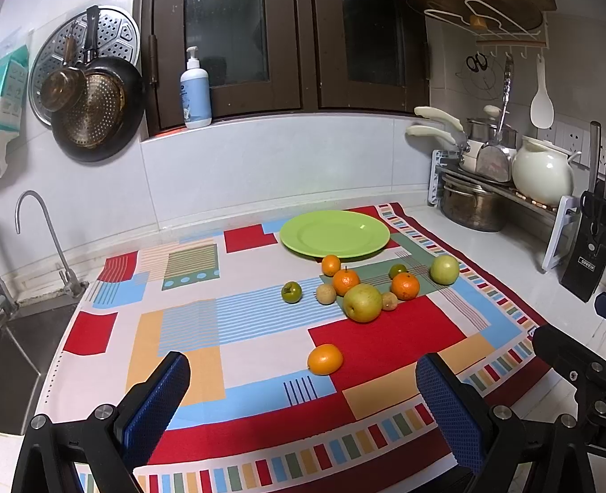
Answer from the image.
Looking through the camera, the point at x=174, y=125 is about 53.7 cm away.
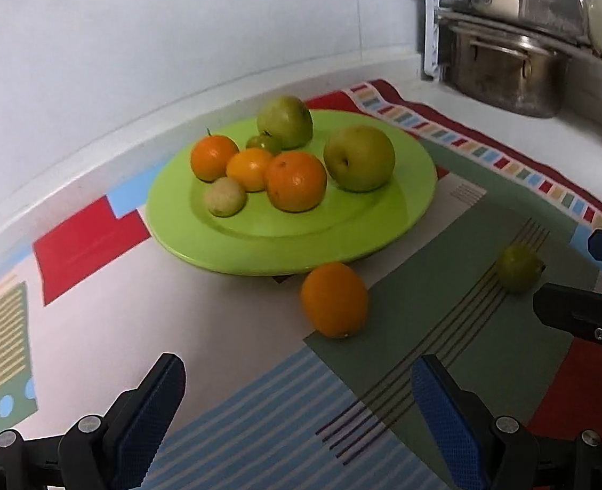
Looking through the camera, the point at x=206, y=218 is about 22.3 cm away.
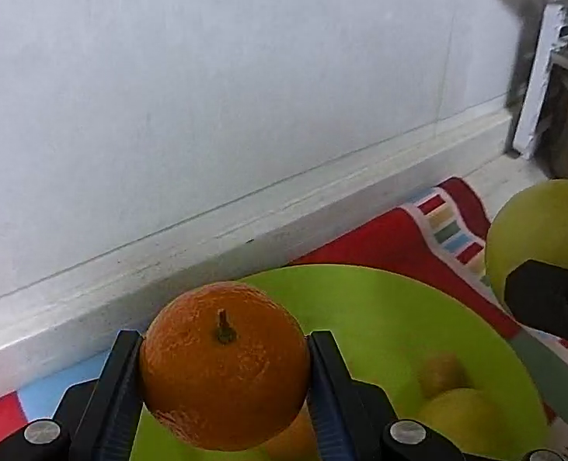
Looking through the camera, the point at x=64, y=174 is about 19.8 cm away.
